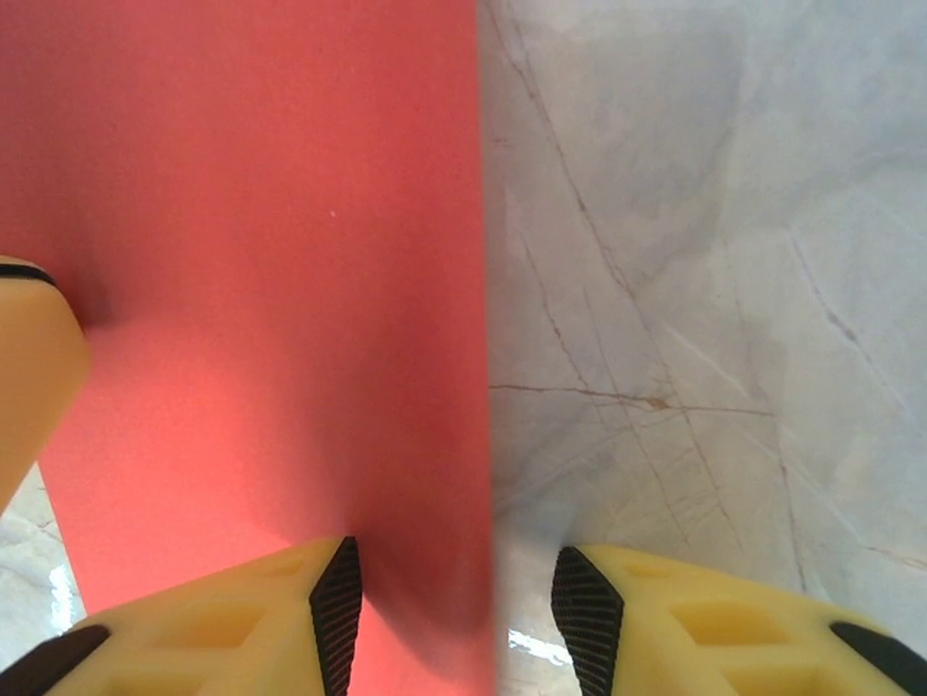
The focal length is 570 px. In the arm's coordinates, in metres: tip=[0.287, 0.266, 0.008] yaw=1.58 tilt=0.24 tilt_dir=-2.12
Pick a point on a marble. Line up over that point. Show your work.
Marble: pixel (706, 167)
Where the gripper would land: (465, 564)
Gap right in the picture ≈ 0.030 m
Gap up in the picture ≈ 0.062 m
Picture right, in the arm's axes = (cos(yaw), sin(yaw)) = (cos(1.58), sin(1.58)) = (-0.009, 1.000)
Picture up, in the arm's axes = (-sin(yaw), cos(yaw)) = (-1.000, -0.009)
Move = gap right × picture right + gap up × picture up = 0.030 × (-0.009, 1.000) + 0.062 × (-1.000, -0.009) = (-0.062, 0.029) m
New position = tip + move = (0.287, 0.266) + (-0.062, 0.029) = (0.225, 0.295) m
Length of the move = √((-0.062)² + 0.029²) = 0.068 m
Lined up already (within 0.02 m)? 0.068 ≥ 0.02, so no
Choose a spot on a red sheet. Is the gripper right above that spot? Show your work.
Red sheet: pixel (239, 180)
Where the gripper would land: (465, 564)
Gap right in the picture ≈ -0.030 m
Gap up in the picture ≈ 0.060 m
Picture right, in the arm's axes = (cos(yaw), sin(yaw)) = (cos(1.58), sin(1.58)) = (-0.009, 1.000)
Picture up, in the arm's axes = (-sin(yaw), cos(yaw)) = (-1.000, -0.009)
Move = gap right × picture right + gap up × picture up = -0.030 × (-0.009, 1.000) + 0.060 × (-1.000, -0.009) = (-0.060, -0.031) m
New position = tip + move = (0.287, 0.266) + (-0.060, -0.031) = (0.227, 0.235) m
Length of the move = √((-0.060)² + (-0.031)²) = 0.068 m
Lined up (within 0.02 m)? 0.068 ≥ 0.02, so no
